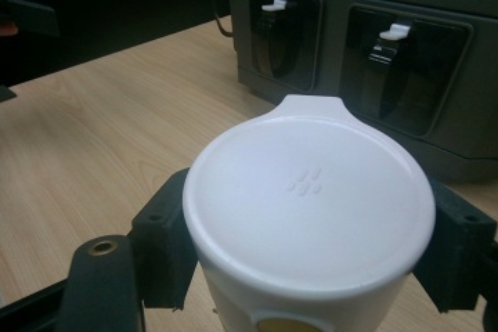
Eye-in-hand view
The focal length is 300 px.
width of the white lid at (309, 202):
59 millimeters.
